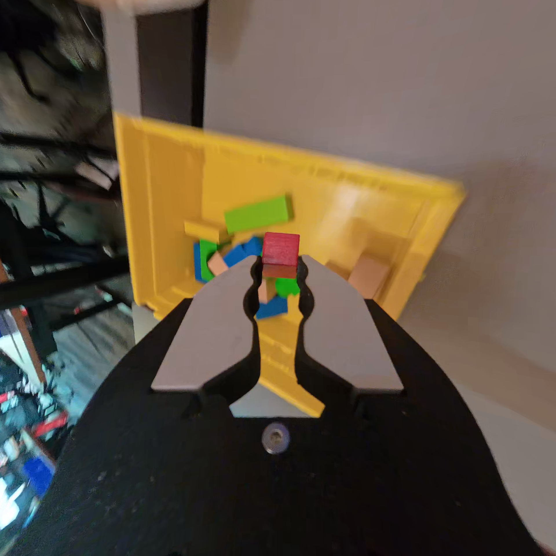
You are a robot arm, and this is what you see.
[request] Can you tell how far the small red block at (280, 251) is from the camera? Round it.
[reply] 5 inches.
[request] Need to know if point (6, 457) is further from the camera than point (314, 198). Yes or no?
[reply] Yes.
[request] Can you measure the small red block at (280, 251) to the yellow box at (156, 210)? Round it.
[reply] 9 inches.
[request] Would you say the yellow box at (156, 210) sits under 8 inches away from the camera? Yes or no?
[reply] No.
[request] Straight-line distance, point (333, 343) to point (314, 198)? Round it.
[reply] 8 inches.
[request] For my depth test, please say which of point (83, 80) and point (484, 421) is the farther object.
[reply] Point (83, 80).
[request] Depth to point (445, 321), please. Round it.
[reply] 9 inches.
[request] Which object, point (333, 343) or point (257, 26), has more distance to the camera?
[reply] Point (257, 26).
